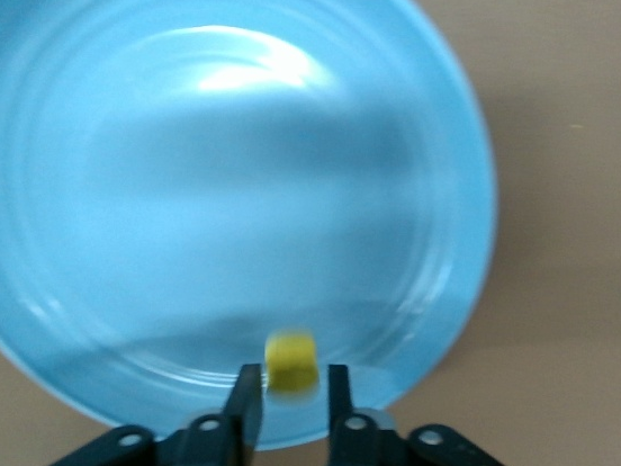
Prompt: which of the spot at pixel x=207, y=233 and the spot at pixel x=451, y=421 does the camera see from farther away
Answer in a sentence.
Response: Of the pair the spot at pixel x=207, y=233 and the spot at pixel x=451, y=421, the one farther out is the spot at pixel x=451, y=421.

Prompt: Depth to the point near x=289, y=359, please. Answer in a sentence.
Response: The camera sees the point near x=289, y=359 at a depth of 5.9 inches.

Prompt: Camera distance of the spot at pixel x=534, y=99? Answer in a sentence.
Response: The distance between the lens and the spot at pixel x=534, y=99 is 6.1 inches.

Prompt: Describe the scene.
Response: A large, shiny blue plate sits on a plain tan surface and fills much of the view. A small, blurry yellow object is between two black gripper fingers at the bottom, over the plate's near edge.

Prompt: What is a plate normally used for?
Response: It is normally used for holding or serving food.

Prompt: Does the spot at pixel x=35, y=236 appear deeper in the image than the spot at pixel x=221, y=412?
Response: yep

